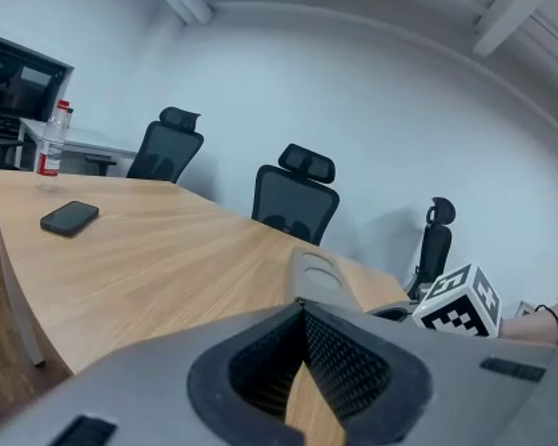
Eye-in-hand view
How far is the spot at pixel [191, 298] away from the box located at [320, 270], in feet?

0.8

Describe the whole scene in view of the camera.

A light wood table stands in a room with pale walls, with a dark phone-like object and a clear bottle with red details on it. Black mesh office chairs with headrests stand around the far side. A gray gripper fills the foreground, and a white cube with black marker patterns is at the right.

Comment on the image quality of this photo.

Slightly soft, with wide-angle distortion

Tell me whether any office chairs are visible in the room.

Yes, there are.

